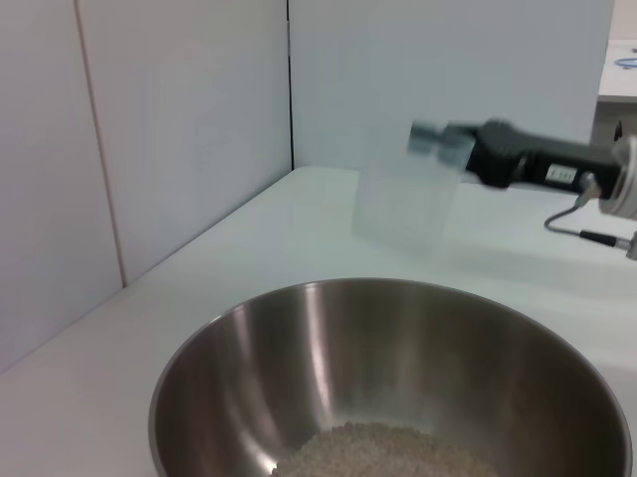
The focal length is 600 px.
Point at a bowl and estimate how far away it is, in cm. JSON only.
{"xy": [304, 360], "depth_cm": 38.8}
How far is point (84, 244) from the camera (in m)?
0.511
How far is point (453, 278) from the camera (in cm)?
57.2
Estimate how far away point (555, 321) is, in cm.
50.2
